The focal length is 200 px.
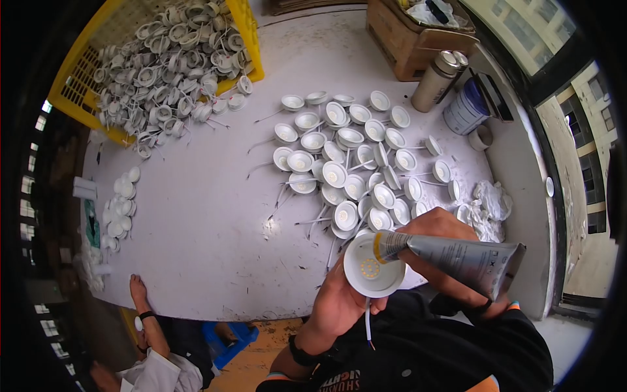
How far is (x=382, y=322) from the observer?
1.017 ft

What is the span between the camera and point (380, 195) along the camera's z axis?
50.7 centimetres

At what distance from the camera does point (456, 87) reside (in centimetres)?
58.5

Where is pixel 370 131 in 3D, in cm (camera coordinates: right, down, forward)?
(15.9, -18.5, 56.7)

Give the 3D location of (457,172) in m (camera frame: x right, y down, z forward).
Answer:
(0.462, -0.068, 0.547)

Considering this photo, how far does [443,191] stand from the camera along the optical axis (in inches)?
21.43

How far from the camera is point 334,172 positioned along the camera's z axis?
20.44 inches

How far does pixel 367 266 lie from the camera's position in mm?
213

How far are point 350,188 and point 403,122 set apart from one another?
279 millimetres

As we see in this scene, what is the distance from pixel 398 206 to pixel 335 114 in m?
0.317

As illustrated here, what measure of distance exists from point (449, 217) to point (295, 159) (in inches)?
17.15

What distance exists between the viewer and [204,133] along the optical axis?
624 mm

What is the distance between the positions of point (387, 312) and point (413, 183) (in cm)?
35.3

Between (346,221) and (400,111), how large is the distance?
1.257ft

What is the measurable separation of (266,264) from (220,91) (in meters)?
0.637

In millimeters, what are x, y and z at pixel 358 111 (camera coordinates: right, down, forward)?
(124, -247, 564)

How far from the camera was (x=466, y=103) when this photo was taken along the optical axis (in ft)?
1.432

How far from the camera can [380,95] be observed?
57.5 cm
